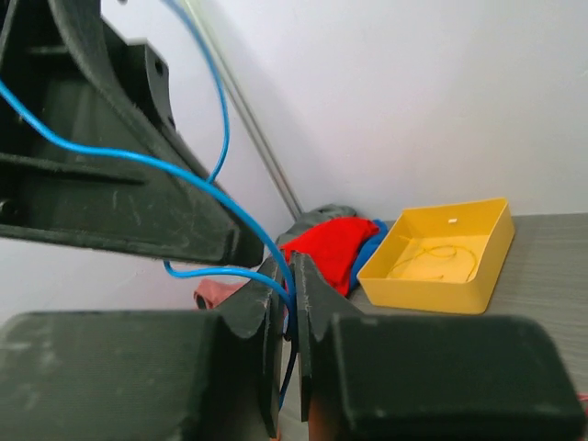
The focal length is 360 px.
the spot at pixel <86, 101> depth estimate (cm) ... 12.4
camera-to-spot at pixel <395, 64> distance (cm) ... 60.9
the spot at pixel <135, 251> observed depth (cm) ... 11.3
range delta the spot at pixel <378, 261> minus the spot at pixel <424, 296> (cm) ... 11.1
the spot at pixel <424, 296> → the spot at pixel <378, 261> length (cm) ... 12.3
viewer distance to the spot at pixel <503, 234> (cm) ... 53.1
